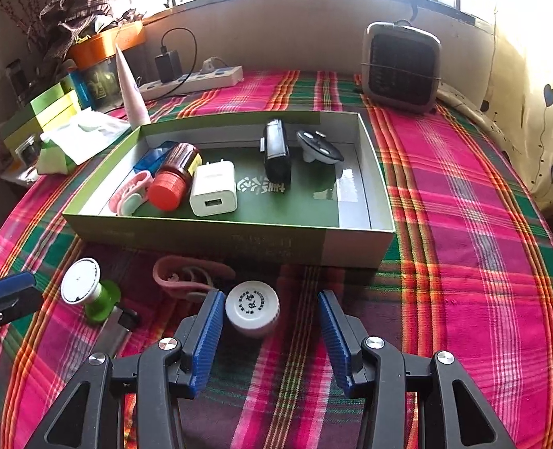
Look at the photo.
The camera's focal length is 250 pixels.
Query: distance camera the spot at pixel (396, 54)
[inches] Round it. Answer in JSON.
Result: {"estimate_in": 10}
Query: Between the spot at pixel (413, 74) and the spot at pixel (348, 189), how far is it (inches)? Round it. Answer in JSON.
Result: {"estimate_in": 9}
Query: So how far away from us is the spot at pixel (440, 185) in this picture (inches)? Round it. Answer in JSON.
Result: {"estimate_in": 8}
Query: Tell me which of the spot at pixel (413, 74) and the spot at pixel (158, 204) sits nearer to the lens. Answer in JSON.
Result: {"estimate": "spot at pixel (158, 204)"}
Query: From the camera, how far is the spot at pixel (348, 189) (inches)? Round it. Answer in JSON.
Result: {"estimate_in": 8}
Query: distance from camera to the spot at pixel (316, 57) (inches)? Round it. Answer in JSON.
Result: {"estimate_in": 18}
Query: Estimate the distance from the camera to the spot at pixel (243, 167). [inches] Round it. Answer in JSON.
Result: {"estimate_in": 9}
